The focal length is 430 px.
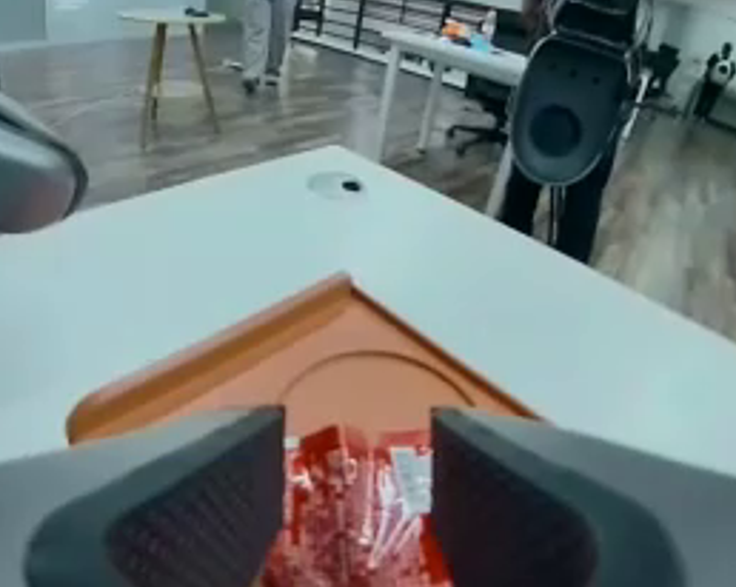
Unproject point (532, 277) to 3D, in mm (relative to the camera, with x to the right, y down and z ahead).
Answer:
(146, -11, 374)

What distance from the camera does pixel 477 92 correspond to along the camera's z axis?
247.6 centimetres

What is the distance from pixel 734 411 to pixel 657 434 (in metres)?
0.087

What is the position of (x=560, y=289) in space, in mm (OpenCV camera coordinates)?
(169, 0, 367)

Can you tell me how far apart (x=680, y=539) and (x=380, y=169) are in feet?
1.621

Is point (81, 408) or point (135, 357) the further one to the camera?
point (135, 357)

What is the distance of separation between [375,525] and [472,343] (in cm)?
19.3

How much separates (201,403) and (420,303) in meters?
0.203

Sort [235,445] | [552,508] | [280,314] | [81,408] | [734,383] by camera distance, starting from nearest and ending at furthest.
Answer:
[552,508] < [235,445] < [81,408] < [280,314] < [734,383]

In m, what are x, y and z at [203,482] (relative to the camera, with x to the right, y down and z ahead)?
(-0.032, 0.039, 0.084)

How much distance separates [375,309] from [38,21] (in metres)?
5.644

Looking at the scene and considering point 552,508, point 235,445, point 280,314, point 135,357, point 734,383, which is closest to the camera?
point 552,508

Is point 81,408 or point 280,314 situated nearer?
point 81,408

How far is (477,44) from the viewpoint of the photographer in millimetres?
1905

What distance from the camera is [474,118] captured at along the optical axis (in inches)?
125.19

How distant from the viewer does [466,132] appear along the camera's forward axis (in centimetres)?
300.1

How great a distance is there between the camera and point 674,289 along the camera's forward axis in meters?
1.845

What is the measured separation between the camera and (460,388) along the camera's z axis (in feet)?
0.583

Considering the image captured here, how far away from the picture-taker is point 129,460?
0.256 feet

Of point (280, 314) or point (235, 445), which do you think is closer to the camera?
point (235, 445)

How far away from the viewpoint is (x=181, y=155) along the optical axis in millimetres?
2142

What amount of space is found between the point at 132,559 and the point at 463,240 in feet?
1.244

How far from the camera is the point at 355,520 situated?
0.127 m
